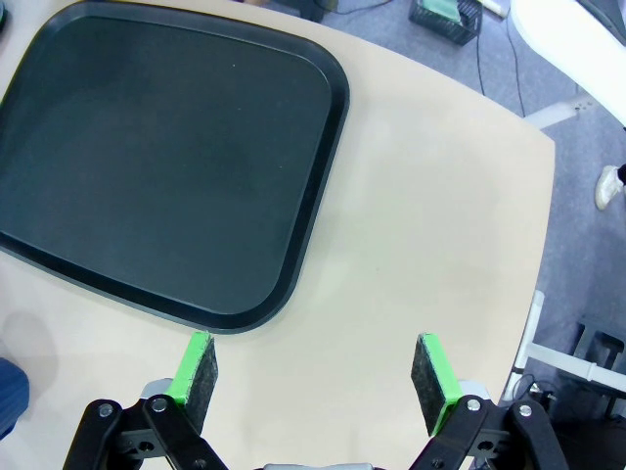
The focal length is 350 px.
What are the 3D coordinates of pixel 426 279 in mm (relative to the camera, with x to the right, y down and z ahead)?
(106, 35, 321)

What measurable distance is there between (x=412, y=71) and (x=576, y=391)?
1.872 metres

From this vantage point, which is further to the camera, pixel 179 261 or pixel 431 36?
pixel 431 36

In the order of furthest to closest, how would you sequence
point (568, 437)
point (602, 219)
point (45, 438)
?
1. point (602, 219)
2. point (568, 437)
3. point (45, 438)

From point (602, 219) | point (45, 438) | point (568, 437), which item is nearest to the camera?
point (45, 438)

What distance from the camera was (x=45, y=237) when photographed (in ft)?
0.846

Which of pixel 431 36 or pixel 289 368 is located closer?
pixel 289 368

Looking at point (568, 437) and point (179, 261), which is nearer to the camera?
point (179, 261)

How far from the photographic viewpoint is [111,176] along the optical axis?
27.0 centimetres

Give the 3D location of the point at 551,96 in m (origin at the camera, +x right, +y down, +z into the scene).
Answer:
(1.205, -0.742, 1.402)

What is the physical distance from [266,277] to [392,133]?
0.175 m

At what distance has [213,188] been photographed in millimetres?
285

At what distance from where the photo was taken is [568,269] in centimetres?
135.9

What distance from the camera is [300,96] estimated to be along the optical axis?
29.8 centimetres

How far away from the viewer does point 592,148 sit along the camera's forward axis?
141.3 cm

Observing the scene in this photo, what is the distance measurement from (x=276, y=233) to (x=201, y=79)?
0.155 metres

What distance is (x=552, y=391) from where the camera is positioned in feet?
4.288

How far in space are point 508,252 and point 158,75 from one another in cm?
38.9

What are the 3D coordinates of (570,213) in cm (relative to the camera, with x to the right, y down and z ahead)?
(122.0, -13.6, 136.6)

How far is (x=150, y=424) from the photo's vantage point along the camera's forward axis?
3.24 inches

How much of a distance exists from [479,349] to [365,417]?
13.8 cm

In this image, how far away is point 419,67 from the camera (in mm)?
323

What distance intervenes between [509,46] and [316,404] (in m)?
1.814
